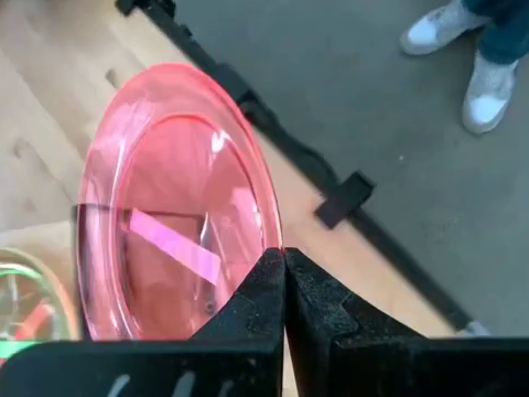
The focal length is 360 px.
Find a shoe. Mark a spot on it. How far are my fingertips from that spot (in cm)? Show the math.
Where the fingertips would meet: pixel (289, 264), depth ≈ 11.0 cm
Shoe: pixel (492, 83), depth ≈ 92.9 cm
Ahead = object depth − fingertip depth = 92.9 − 11.0 = 81.9 cm
Right of the fingertips ≈ 61.0 cm
Down from the fingertips ≈ -33.1 cm
Total distance = √(ahead² + right² + down²) = √(81.9² + 61.0² + (-33.1)²) = 107.4 cm
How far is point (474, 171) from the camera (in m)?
1.015
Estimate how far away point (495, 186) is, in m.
0.996
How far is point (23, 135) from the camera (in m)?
0.506
